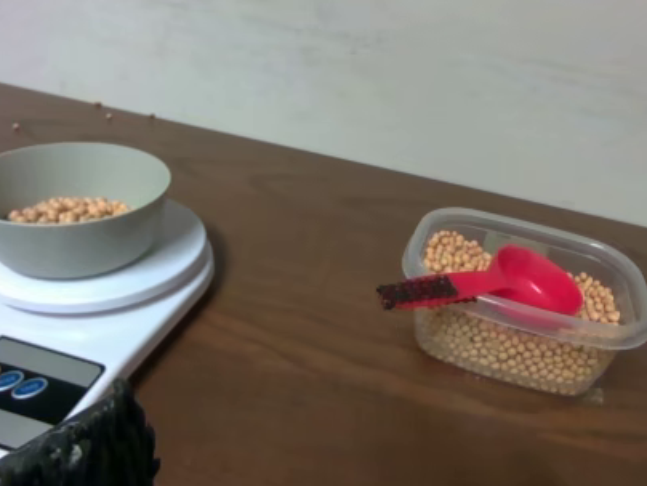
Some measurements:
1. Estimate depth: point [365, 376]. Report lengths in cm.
33.6
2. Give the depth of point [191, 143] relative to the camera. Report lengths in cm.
63.3
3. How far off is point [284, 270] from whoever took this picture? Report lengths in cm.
42.9
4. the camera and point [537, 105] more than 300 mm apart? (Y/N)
Y
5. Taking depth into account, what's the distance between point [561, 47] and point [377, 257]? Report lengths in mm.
290
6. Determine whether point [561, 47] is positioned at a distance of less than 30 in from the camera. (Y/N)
Y
